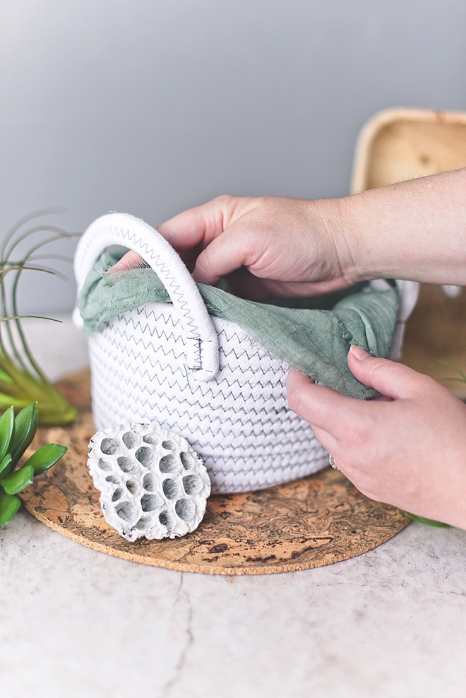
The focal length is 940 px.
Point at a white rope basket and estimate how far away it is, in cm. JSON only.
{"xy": [193, 372], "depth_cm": 64.6}
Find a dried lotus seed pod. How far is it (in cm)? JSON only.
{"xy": [148, 481], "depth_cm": 65.2}
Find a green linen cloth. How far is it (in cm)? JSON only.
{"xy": [262, 321], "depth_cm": 63.1}
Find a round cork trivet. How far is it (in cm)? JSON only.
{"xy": [227, 518], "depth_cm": 68.9}
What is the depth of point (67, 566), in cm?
63.7
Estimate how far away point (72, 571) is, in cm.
63.2
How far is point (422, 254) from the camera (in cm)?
69.2
